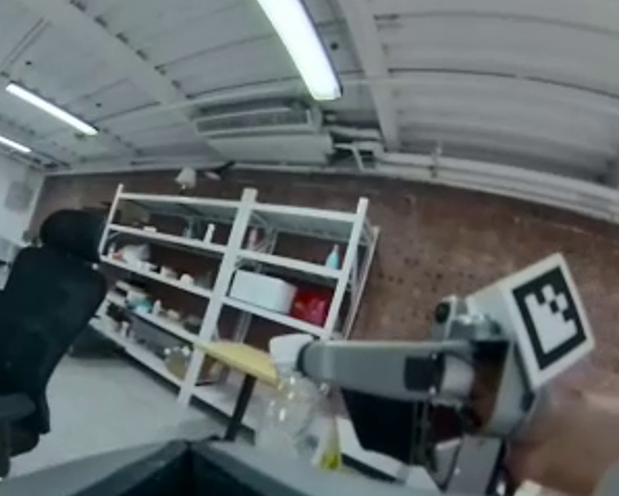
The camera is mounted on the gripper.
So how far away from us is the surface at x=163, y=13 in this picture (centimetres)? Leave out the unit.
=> 177.2
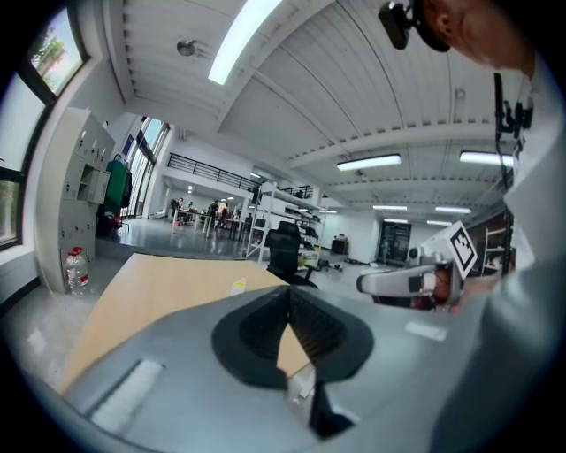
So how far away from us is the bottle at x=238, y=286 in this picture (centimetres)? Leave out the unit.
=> 59.2
